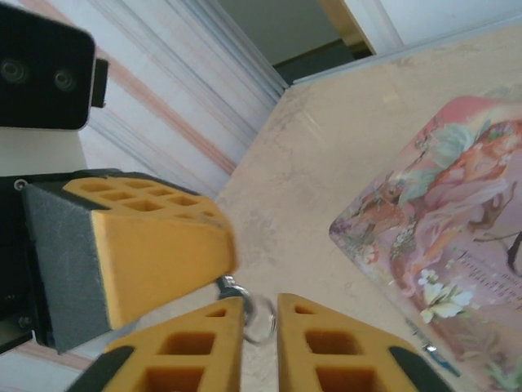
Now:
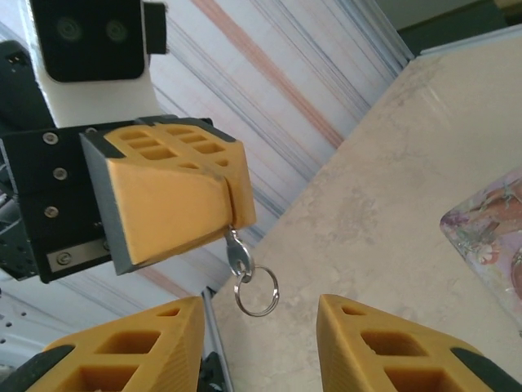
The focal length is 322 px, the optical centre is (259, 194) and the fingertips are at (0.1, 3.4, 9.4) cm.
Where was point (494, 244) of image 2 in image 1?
[374, 244]
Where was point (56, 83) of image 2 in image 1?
out of view
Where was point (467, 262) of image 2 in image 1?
[356, 265]
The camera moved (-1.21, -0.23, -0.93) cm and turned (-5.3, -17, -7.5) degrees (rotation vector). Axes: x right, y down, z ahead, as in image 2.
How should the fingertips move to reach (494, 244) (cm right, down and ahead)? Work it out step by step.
In image 1: (374, 244)
Lens distortion: small
With the camera's turn undone = (374, 244) rotated by (5.3, 17, 7.5) degrees = (488, 243)
Parallax in x = 488 - 494 = -6 px, too small to triangulate
Estimated depth ~ 24.0 cm
Right of the camera ~ 17.8 cm
Down from the camera ~ 3.8 cm
Offset = (right, down, depth) - fingertips = (17.8, 3.8, 24.0) - (0.1, 3.4, 9.4) = (17.7, 0.4, 14.6) cm
If I closed now, would that point be between the fingertips? no
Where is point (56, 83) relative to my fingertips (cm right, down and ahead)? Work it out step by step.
In image 1: out of view, so can't triangulate
Estimated depth ~ 13.4 cm
Right of the camera = (x - centre x) * depth / focal length = (56 - 259) * 13.4 / 322 = -8.4 cm
Down from the camera = (y - centre y) * depth / focal length = (83 - 194) * 13.4 / 322 = -4.6 cm
Offset = (right, down, depth) - fingertips = (-8.4, -4.6, 13.4) - (0.1, 3.4, 9.4) = (-8.5, -8.0, 4.0) cm
If I closed now, would that point be between the fingertips? no
